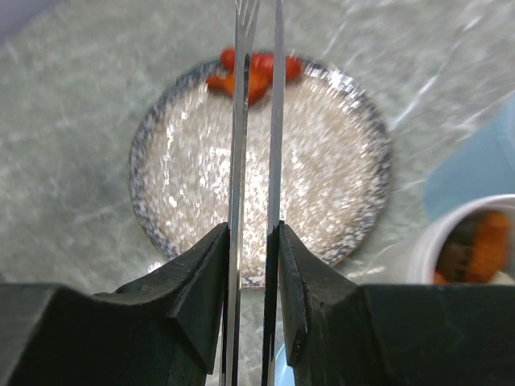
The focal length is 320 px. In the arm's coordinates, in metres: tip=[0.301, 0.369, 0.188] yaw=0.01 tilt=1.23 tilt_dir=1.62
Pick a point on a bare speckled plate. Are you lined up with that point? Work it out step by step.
Bare speckled plate: pixel (336, 144)
Spot straight below the gripper: (277, 270)
Offset right in the picture ≈ 0.065 m
Offset up in the picture ≈ 0.131 m
Picture right, in the arm's axes = (cos(yaw), sin(yaw)) = (cos(0.01), sin(0.01)) = (1.000, 0.010)
Picture up, in the arm's axes = (-sin(yaw), cos(yaw)) = (-0.010, 1.000)
Move = offset right · picture right + offset up · picture up = 0.065 · (1.000, 0.010) + 0.131 · (-0.010, 1.000) = (0.064, 0.132) m
Target = tip + move = (0.301, 0.369) + (0.064, 0.132) = (0.365, 0.501) m
Length of the move = √(0.064² + 0.132²) = 0.147 m
Lined up (within 0.02 m)? 0.147 ≥ 0.02, so no
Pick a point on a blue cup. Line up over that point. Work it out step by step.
Blue cup: pixel (479, 170)
Spot straight below the gripper: (277, 270)
Offset right in the picture ≈ 0.151 m
Offset up in the picture ≈ 0.056 m
Picture right, in the arm's axes = (cos(yaw), sin(yaw)) = (cos(0.01), sin(0.01)) = (1.000, 0.010)
Picture up, in the arm's axes = (-sin(yaw), cos(yaw)) = (-0.010, 1.000)
Move = offset right · picture right + offset up · picture up = 0.151 · (1.000, 0.010) + 0.056 · (-0.010, 1.000) = (0.150, 0.058) m
Target = tip + move = (0.301, 0.369) + (0.150, 0.058) = (0.451, 0.427) m
Length of the move = √(0.150² + 0.058²) = 0.161 m
Lined up before moving (within 0.02 m)? 0.161 ≥ 0.02, so no
